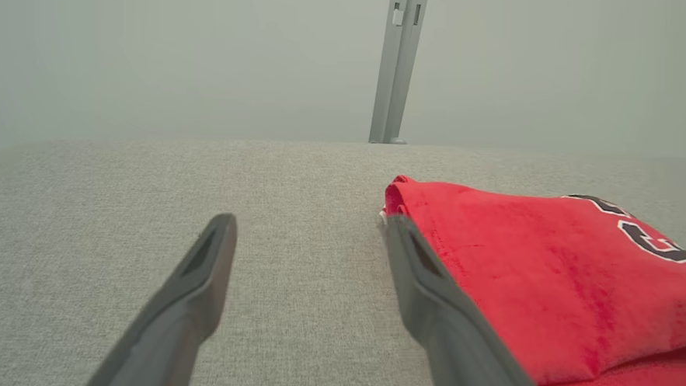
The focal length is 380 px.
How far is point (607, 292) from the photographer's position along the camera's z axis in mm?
225

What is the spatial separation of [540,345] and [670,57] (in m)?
0.94

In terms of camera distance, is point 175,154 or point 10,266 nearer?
point 10,266

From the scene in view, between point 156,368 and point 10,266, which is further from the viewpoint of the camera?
point 10,266

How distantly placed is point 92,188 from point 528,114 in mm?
847

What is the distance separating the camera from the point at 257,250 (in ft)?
0.90

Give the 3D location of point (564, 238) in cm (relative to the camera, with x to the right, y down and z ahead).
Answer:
(14.2, 2.9, 25.8)

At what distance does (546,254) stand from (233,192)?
247 mm

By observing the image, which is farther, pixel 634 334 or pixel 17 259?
pixel 17 259

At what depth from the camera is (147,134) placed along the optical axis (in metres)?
0.75

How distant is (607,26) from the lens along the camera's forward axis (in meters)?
0.79

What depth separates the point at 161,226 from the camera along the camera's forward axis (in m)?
0.28

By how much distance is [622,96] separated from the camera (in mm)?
876

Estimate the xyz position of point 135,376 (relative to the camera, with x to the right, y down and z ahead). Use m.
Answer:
(-0.034, 0.030, 0.057)

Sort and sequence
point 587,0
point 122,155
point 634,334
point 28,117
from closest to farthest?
point 634,334 → point 122,155 → point 28,117 → point 587,0

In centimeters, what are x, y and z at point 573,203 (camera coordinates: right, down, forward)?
(16.4, 0.8, 28.7)

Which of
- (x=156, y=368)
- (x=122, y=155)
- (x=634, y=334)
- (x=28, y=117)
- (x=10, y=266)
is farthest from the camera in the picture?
(x=28, y=117)

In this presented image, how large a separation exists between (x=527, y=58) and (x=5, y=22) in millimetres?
990

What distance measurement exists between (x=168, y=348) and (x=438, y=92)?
32.14 inches

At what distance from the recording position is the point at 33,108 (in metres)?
0.68

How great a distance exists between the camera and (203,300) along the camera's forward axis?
0.253ft

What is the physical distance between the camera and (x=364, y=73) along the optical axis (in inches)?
29.89

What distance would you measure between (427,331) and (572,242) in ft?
0.70
